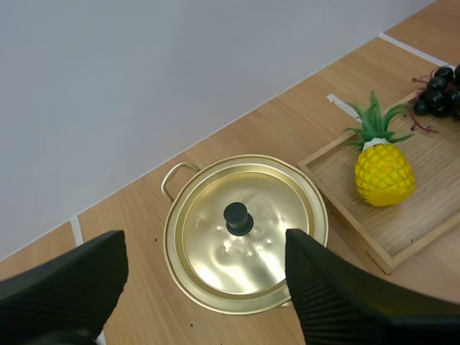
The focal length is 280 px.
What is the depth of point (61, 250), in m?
0.413
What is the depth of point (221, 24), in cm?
34.4
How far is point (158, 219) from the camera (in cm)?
40.2
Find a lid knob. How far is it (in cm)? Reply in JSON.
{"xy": [240, 222], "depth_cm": 26.1}
